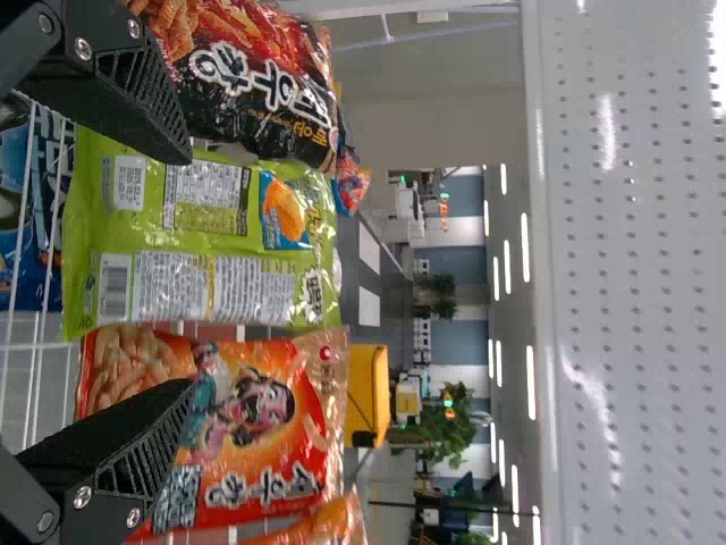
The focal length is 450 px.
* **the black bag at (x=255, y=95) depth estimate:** 379 mm
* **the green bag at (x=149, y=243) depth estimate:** 328 mm
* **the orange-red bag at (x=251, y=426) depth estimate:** 357 mm
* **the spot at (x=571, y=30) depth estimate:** 410 mm
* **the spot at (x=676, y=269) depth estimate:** 356 mm
